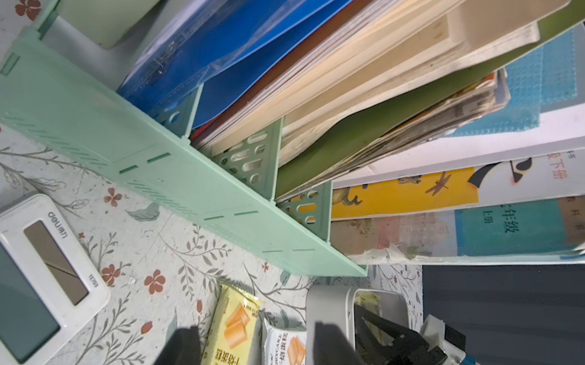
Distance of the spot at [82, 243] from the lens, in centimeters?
20 centimeters
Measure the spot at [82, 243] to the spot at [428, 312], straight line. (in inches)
32 inches
